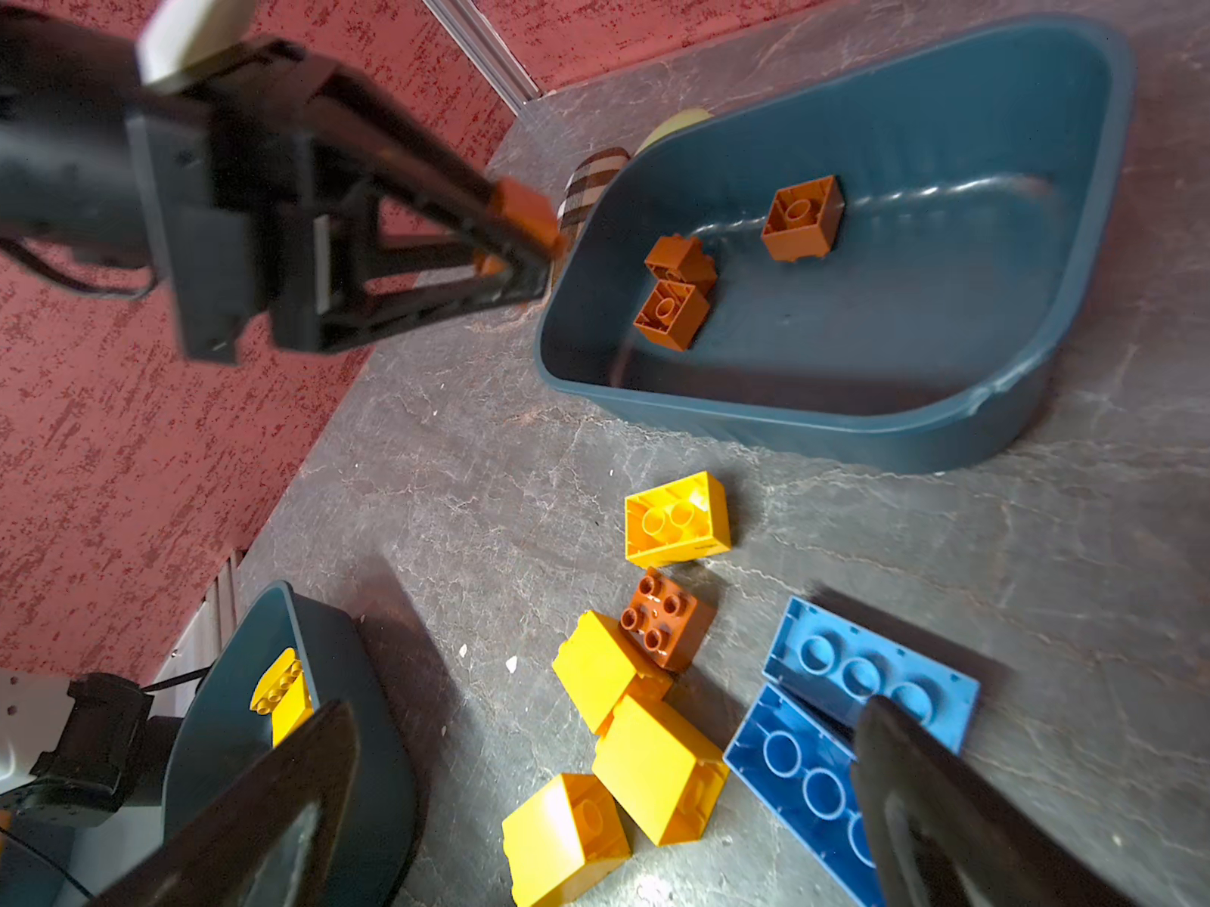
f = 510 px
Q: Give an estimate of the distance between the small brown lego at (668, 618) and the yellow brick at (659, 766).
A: 5.5 cm
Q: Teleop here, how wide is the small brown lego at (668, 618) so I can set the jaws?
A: 3.5 cm
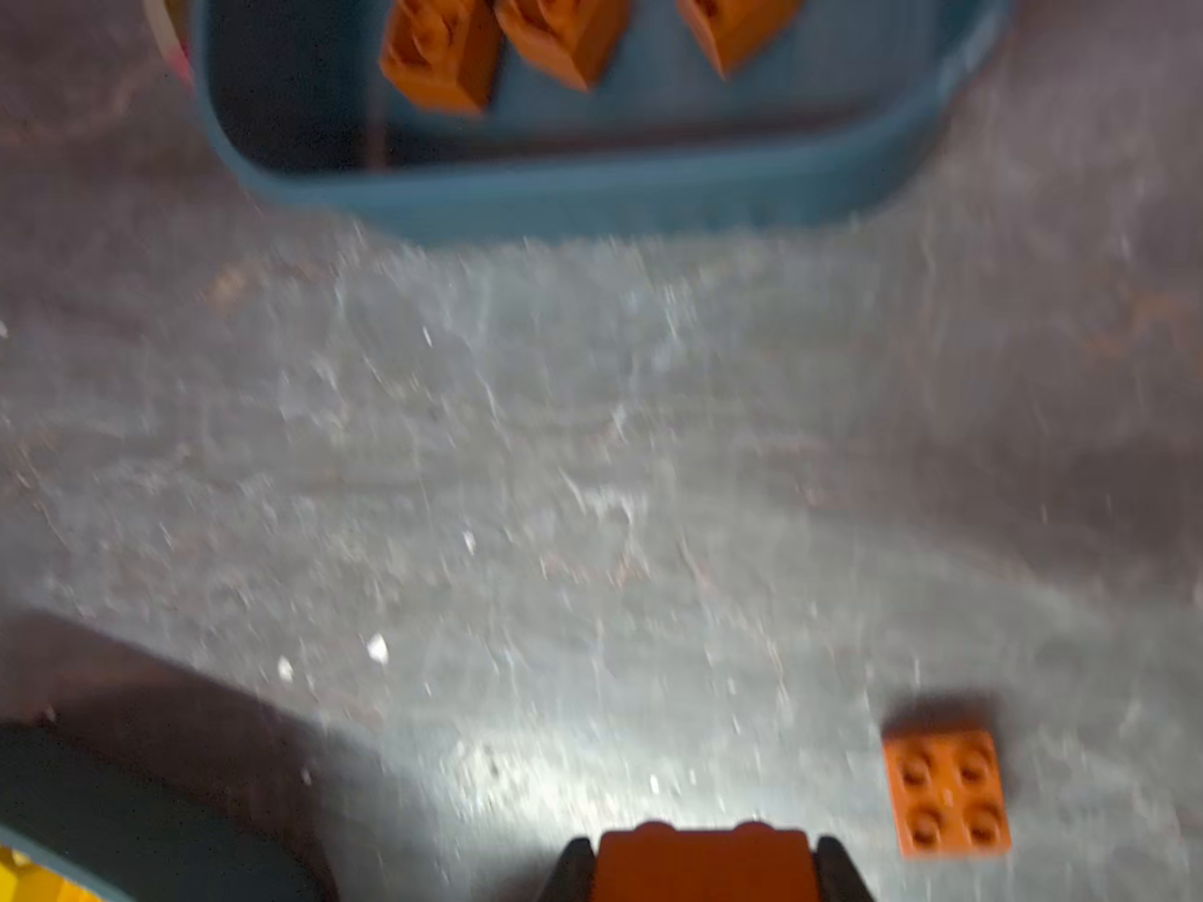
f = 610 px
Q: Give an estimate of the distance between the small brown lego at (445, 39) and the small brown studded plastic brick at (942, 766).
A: 28.5 cm
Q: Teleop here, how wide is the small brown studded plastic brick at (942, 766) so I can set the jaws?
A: 3.1 cm
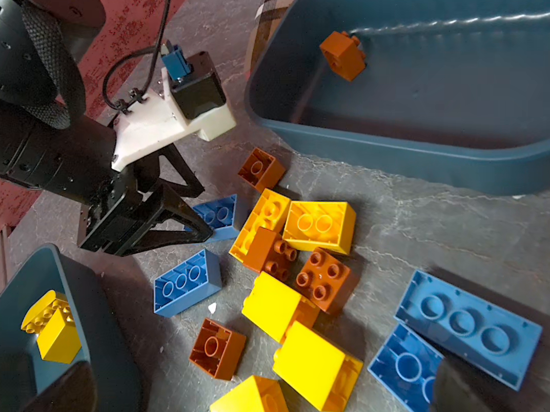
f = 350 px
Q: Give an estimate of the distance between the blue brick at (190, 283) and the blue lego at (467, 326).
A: 21.2 cm
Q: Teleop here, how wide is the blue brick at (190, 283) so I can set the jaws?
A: 4.0 cm
